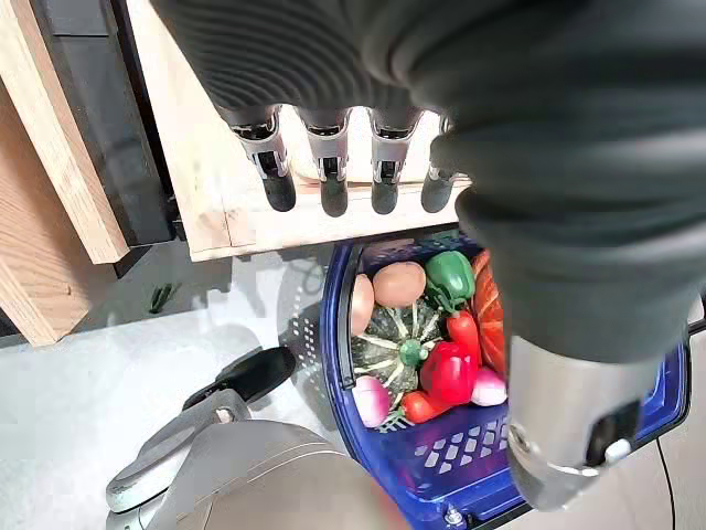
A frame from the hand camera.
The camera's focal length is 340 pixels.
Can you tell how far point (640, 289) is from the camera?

49 mm.

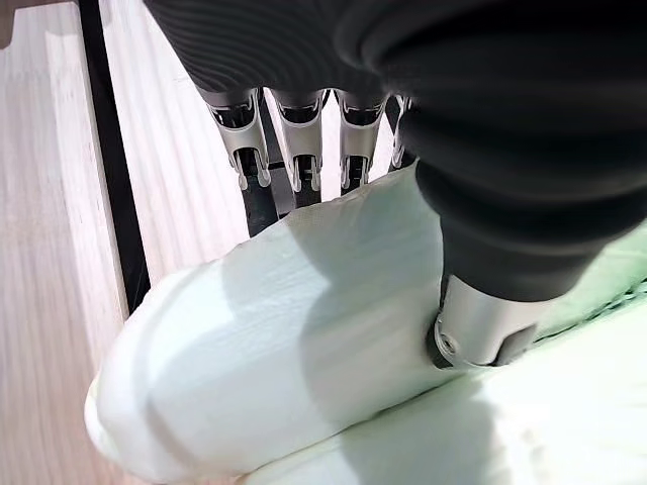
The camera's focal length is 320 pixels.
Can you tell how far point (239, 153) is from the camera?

132 mm.

